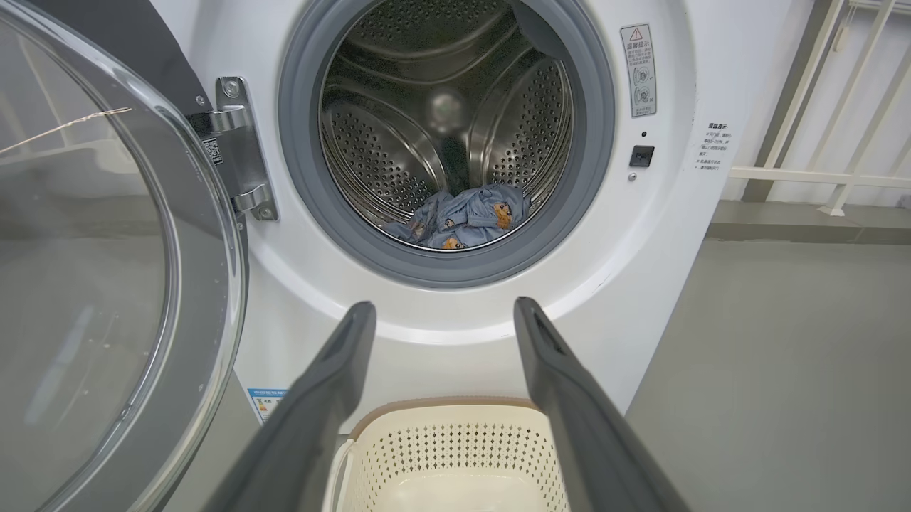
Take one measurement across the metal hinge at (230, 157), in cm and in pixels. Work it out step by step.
Physical size ≈ 10.8 cm
Opposite edges: (214, 90), (244, 210)
Size in the image = √((244 - 214)² + (210 - 90)²) = 124 px
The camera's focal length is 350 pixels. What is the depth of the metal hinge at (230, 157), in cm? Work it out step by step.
Distance from the camera = focal length · physical size / size in the image = 350 · 10.8 / 124 = 30.5 cm
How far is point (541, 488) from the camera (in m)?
0.469
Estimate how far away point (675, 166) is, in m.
0.344
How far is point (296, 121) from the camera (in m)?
0.318
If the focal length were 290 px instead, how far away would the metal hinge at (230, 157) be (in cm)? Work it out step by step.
Distance from the camera = focal length · physical size / size in the image = 290 · 10.8 / 124 = 25.3 cm
